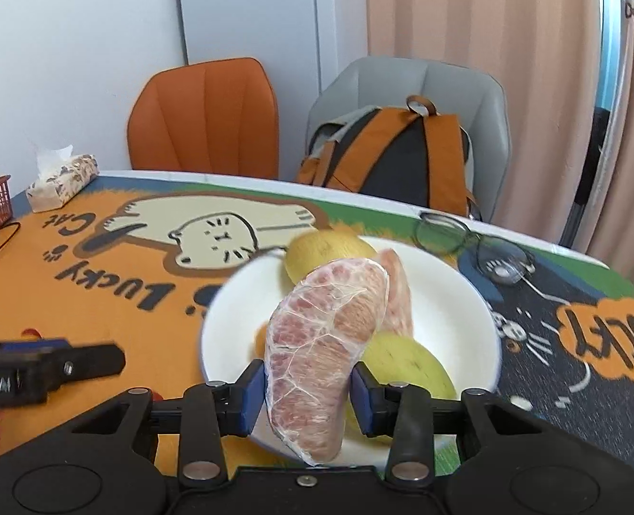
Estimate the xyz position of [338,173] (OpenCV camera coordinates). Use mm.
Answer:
(41, -163, 673)

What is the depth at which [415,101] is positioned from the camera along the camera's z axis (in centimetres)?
63.4

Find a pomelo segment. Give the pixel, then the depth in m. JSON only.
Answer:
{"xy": [325, 350], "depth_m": 0.130}

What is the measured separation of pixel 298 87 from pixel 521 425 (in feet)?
3.572

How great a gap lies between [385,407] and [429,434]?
0.025 meters

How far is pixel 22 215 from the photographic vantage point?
522 millimetres

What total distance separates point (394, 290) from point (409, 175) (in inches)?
17.53

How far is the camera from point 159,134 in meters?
0.982

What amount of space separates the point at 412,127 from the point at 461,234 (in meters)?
0.369

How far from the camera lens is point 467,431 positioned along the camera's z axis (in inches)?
2.94

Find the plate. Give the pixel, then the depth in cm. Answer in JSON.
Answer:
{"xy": [454, 311], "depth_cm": 25.4}

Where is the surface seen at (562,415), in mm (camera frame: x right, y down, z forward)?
(186, 114, 201)

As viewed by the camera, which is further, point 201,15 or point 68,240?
point 201,15

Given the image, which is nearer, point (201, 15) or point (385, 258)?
point (385, 258)

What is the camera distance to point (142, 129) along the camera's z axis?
946 mm

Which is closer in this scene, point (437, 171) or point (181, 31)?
point (437, 171)

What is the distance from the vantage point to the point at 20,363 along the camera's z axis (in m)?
0.096

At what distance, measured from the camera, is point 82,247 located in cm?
40.3

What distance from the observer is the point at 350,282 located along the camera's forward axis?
0.460 feet
